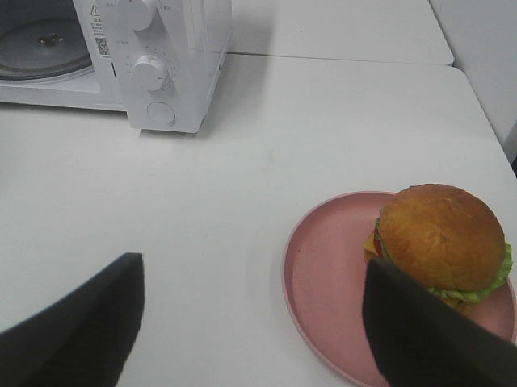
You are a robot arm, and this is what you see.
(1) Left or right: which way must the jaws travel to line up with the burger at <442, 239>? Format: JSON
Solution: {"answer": "right"}
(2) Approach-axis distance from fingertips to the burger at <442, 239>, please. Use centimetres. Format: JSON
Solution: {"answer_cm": 15.4}
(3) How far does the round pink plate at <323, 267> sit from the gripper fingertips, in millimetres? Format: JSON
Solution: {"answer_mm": 274}
